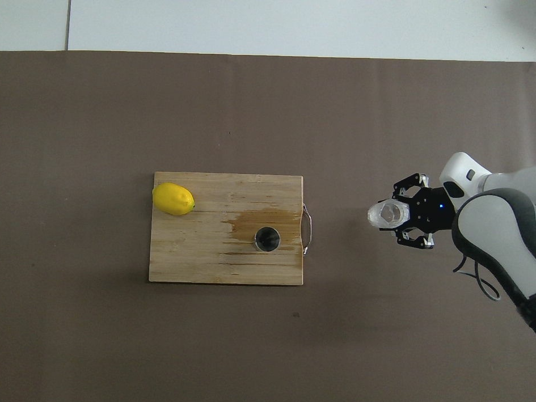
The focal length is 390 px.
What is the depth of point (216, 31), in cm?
94.0
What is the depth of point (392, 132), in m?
0.903
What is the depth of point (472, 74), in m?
0.930
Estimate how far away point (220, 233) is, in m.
0.854
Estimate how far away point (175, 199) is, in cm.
80.7
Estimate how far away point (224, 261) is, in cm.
84.6
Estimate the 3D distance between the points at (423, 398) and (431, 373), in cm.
5.5
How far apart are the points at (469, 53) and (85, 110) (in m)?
0.927
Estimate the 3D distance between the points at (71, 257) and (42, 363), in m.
0.226
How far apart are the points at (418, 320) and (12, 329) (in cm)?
87.6
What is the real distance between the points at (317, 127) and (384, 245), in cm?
30.9
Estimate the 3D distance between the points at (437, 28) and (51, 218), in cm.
101.8
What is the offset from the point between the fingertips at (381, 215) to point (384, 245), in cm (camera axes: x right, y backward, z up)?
3.4, -7.1, -7.0
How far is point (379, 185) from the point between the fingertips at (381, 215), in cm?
11.4
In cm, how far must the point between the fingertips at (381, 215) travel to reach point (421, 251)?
15.2
